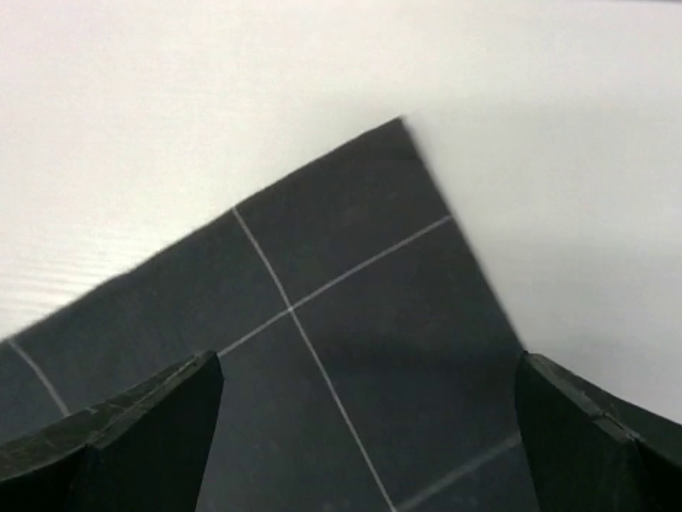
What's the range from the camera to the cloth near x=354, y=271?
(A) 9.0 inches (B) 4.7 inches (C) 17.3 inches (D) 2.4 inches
(A)
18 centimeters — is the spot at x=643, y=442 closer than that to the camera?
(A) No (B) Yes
(B)
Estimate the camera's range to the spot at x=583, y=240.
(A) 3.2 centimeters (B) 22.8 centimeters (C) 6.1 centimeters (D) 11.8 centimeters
(B)
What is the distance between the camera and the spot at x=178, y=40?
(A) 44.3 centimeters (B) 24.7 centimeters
(B)
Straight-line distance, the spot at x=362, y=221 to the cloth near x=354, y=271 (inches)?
0.8 inches
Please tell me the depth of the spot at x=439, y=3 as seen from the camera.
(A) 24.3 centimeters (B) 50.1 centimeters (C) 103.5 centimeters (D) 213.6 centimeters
(A)
